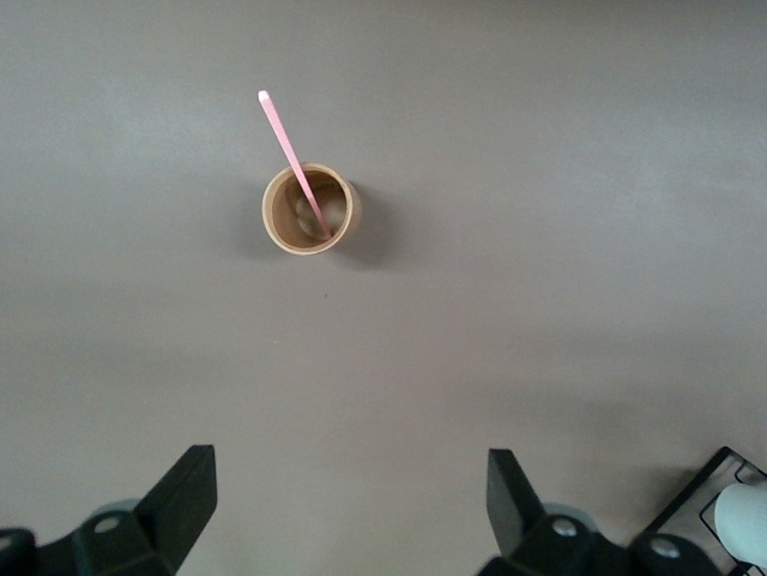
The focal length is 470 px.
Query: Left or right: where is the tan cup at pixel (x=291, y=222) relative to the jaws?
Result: left
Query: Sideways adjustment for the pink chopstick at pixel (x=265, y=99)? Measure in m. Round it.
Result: 0.08 m left
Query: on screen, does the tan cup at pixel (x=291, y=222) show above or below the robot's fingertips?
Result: above
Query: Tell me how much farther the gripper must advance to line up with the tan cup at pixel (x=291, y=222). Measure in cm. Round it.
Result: 34 cm
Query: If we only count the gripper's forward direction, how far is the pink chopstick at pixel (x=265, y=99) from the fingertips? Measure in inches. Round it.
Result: 8 in
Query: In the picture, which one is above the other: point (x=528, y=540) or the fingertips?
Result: the fingertips
